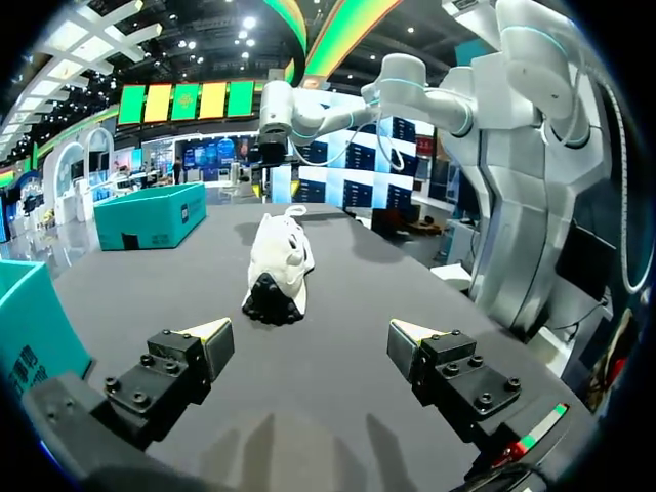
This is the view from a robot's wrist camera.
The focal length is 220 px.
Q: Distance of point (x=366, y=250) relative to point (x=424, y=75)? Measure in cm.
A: Approx. 51 centimetres.
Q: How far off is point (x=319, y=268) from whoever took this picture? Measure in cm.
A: Approx. 45 centimetres.
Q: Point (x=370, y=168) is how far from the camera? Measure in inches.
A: Approx. 103 inches.
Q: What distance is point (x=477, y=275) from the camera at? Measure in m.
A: Approx. 0.64 metres.
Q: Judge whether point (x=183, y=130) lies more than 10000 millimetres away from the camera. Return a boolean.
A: False
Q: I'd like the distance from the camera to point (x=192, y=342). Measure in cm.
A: Approx. 7 centimetres.
